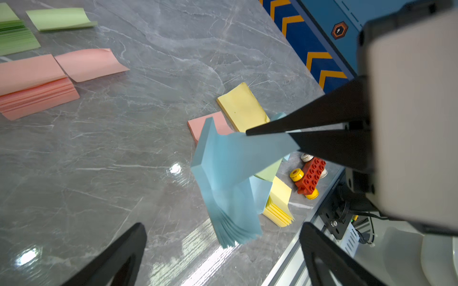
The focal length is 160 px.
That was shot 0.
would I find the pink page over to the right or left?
left
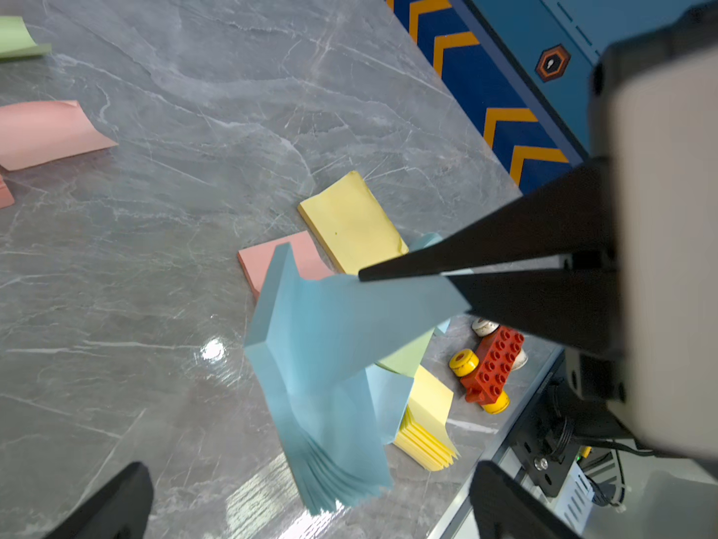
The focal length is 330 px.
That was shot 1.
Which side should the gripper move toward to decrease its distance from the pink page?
left
